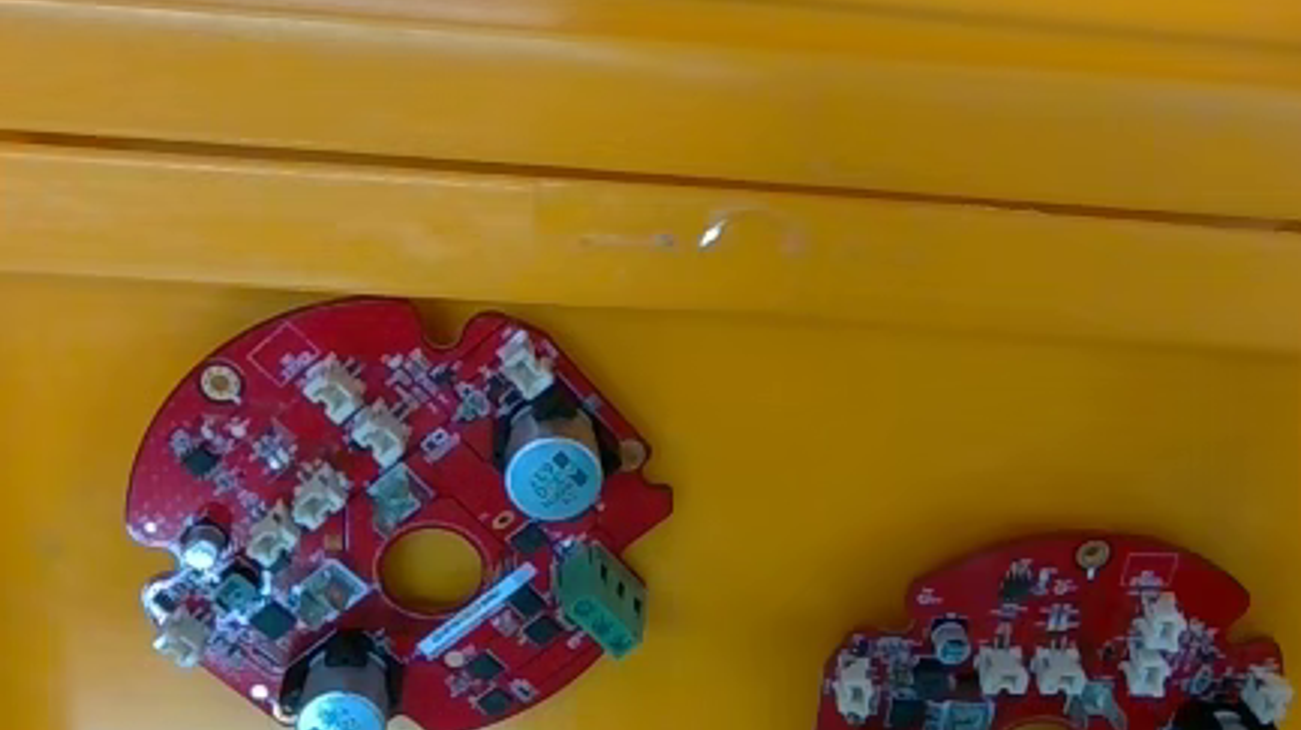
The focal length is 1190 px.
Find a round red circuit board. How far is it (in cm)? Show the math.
Pixel: (368, 413)
Edge pixels: (133, 481), (627, 544)
Size in the image = sqrt((627 - 133)**2 + (544 - 481)**2) = 498 px
Real size ~ 8.7 cm
Depth = focal length * real size / size in the image = 1190 * 8.7 / 498 = 20.8 cm
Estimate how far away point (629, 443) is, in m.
0.211
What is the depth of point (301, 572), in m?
0.212
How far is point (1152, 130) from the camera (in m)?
0.137
